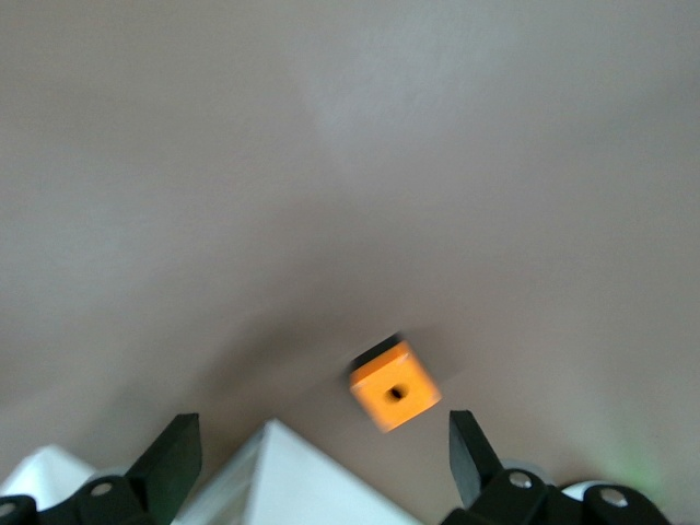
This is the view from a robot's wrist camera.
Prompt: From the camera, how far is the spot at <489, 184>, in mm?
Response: Estimated at 506 mm.

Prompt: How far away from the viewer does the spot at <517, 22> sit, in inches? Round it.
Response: About 18 in.

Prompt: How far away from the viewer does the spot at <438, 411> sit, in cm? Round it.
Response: Around 59 cm.

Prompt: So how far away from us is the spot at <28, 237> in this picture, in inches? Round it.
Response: That's 20 in.

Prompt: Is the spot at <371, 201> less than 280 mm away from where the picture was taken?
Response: No

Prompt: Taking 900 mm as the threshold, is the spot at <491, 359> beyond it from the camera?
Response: No

